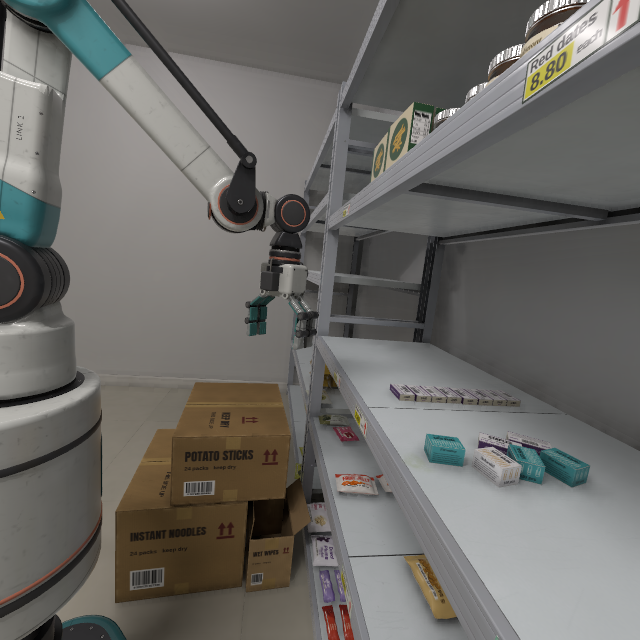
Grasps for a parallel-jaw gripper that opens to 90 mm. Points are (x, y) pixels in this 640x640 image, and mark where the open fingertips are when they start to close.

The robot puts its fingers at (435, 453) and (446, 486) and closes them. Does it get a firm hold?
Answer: No

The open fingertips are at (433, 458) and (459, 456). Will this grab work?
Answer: No

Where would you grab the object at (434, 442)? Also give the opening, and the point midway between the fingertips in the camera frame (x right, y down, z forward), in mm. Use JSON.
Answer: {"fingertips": [[425, 460], [466, 455]], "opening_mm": 80, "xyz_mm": [204, 222, 526]}

